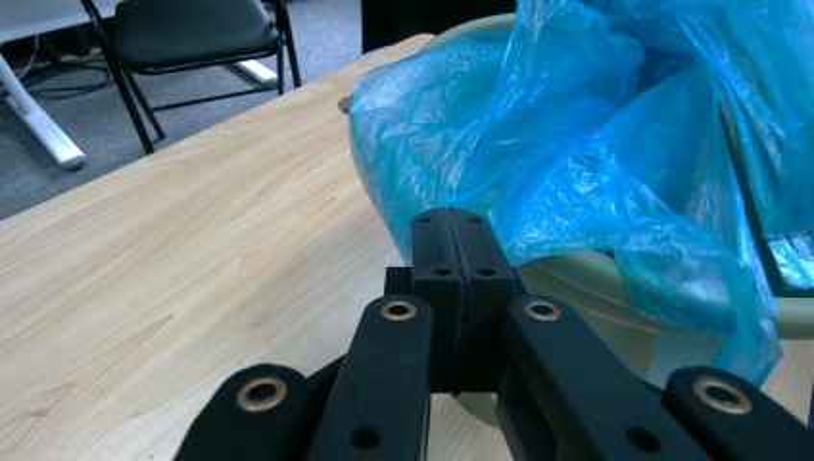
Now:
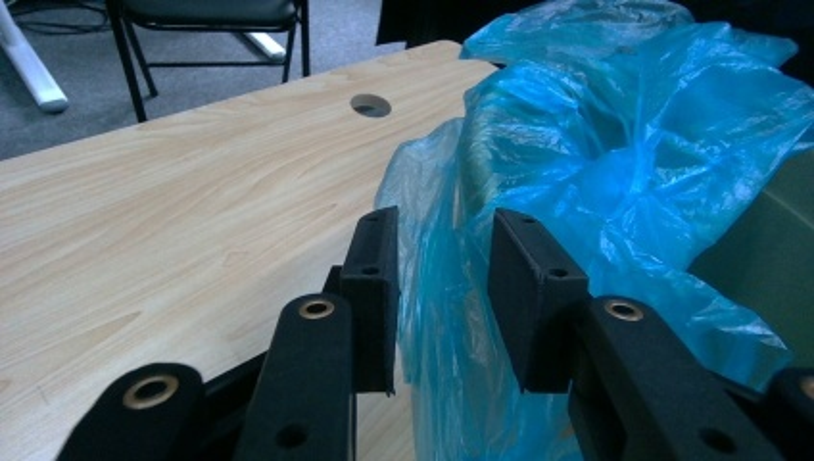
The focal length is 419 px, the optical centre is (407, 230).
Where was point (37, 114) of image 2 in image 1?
[60, 173]
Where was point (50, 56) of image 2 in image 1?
[64, 118]
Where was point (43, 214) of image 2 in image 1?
[79, 244]
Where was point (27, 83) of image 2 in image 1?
[47, 146]
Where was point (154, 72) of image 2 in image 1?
[159, 116]
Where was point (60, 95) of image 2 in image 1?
[77, 152]
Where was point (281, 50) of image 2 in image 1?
[273, 75]
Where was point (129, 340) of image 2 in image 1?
[167, 338]
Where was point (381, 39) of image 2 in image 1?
[365, 47]
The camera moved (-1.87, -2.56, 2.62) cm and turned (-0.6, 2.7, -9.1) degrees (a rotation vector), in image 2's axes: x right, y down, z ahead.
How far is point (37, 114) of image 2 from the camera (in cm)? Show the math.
Match in image 1: (60, 173)
Lens distortion: small
Corrected for the turn = (60, 173) rotated by (0.6, -2.7, 9.1) degrees = (39, 108)
Shift in y = 108 - 114 = -6 px, too small to triangulate
Estimated depth: about 120.0 cm
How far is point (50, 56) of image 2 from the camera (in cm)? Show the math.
Match in image 1: (64, 118)
Lens distortion: small
Corrected for the turn = (64, 118) rotated by (0.6, -2.7, 9.1) degrees = (52, 52)
Shift in y = 52 - 56 = -4 px, too small to triangulate
Estimated depth: about 138.3 cm
